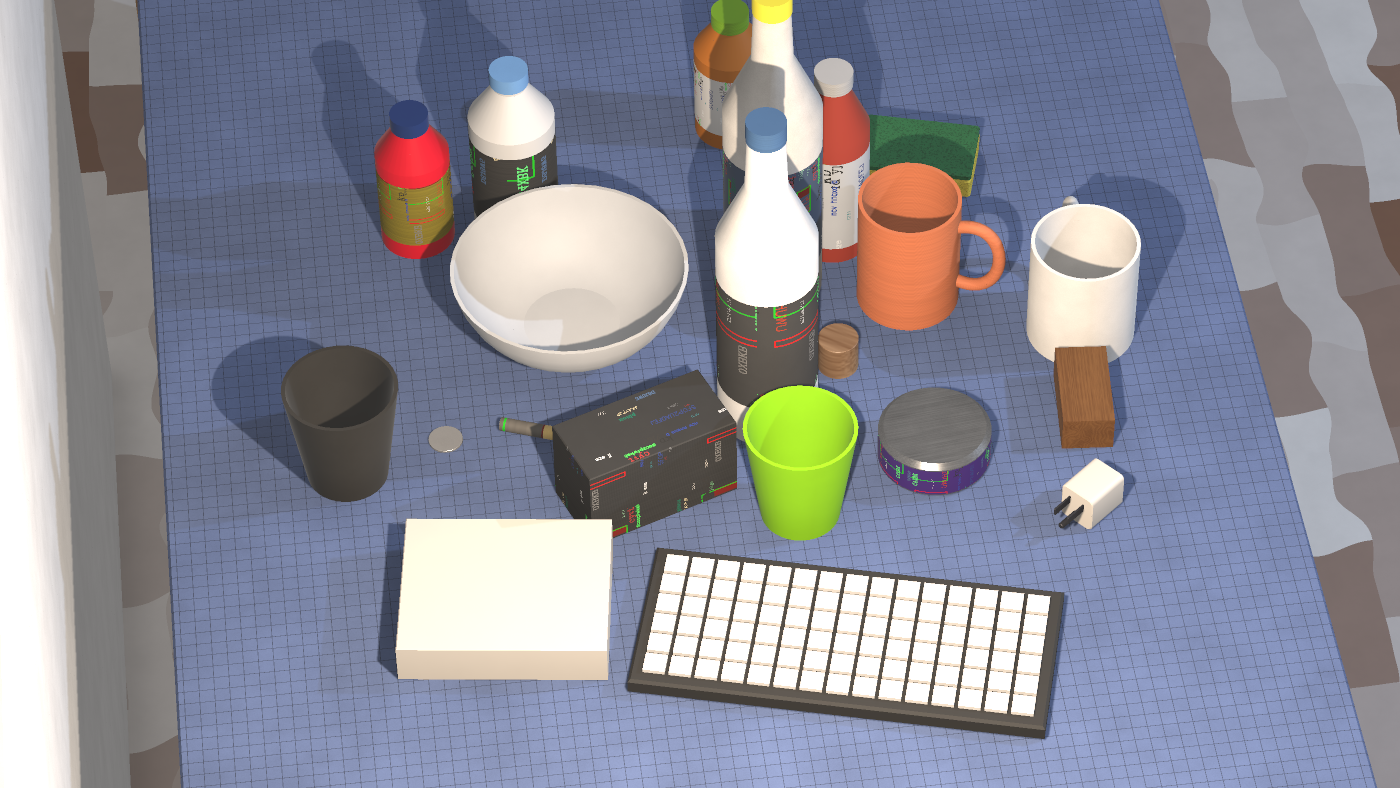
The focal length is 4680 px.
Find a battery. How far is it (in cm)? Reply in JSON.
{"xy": [525, 428], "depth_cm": 353.6}
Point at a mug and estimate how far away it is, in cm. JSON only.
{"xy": [1083, 280], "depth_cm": 351.5}
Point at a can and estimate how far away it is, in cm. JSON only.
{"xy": [934, 441], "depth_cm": 348.6}
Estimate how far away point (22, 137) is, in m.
3.530
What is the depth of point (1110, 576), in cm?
343.9
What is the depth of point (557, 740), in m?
3.341
